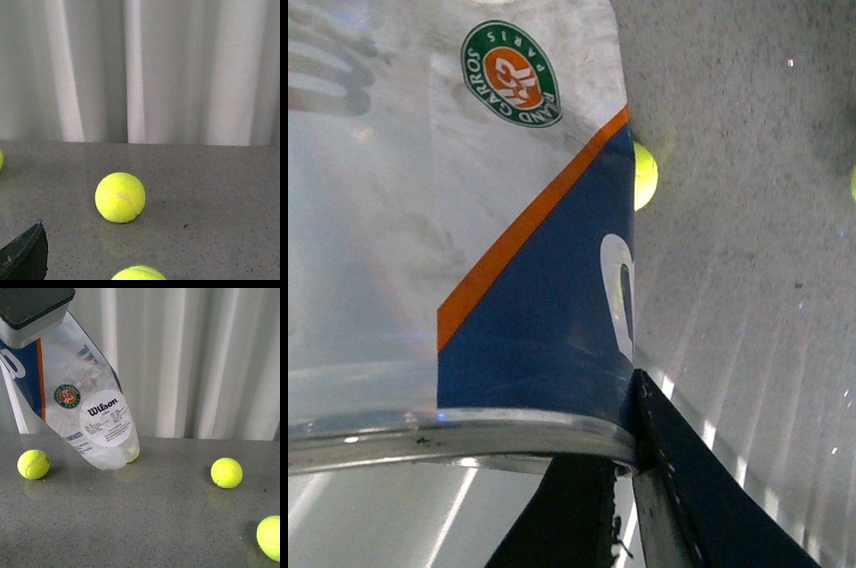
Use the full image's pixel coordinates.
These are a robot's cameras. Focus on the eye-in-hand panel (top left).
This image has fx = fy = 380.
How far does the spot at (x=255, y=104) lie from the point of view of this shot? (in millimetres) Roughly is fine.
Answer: 685 millimetres
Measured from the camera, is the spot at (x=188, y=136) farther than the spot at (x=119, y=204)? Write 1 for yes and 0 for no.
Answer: 1
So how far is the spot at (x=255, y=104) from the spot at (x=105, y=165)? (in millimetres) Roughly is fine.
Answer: 294 millimetres
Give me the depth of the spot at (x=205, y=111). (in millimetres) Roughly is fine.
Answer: 711 millimetres
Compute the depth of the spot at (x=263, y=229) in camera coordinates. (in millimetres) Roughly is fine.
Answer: 499 millimetres
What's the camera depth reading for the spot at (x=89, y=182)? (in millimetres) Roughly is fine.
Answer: 605 millimetres
